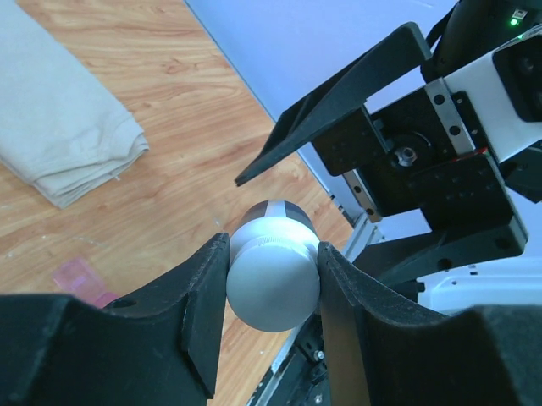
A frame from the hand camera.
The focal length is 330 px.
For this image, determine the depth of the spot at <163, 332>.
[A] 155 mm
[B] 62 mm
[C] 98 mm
[B] 62 mm
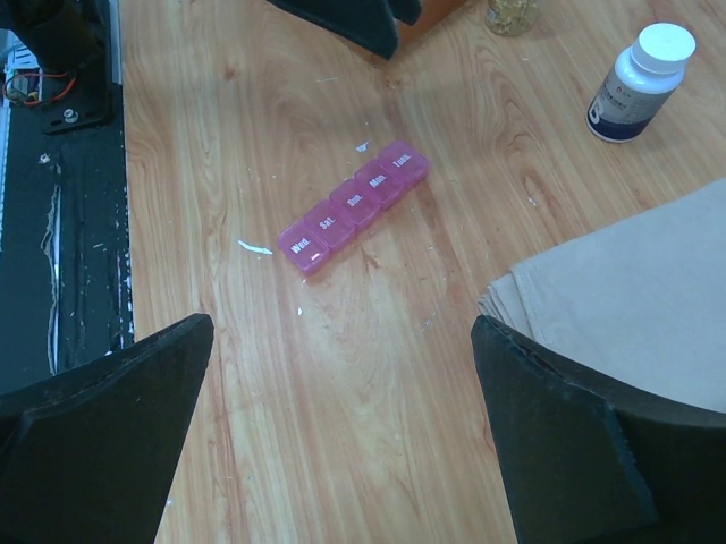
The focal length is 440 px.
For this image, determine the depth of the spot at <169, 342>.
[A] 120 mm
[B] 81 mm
[A] 120 mm
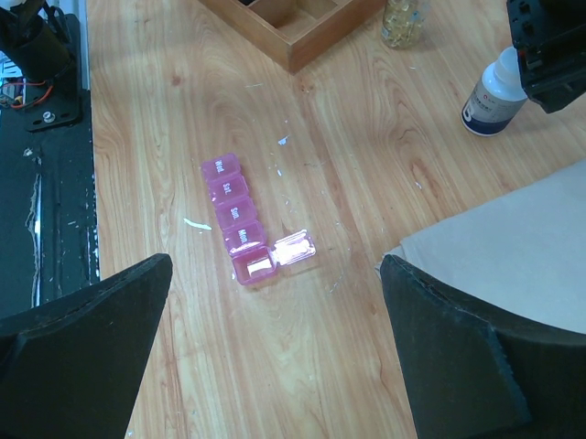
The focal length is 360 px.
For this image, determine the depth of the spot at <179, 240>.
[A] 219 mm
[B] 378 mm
[B] 378 mm
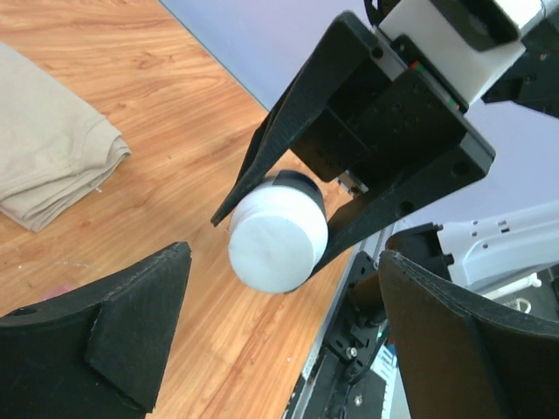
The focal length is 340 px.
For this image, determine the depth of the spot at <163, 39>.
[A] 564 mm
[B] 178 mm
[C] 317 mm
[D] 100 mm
[A] 564 mm
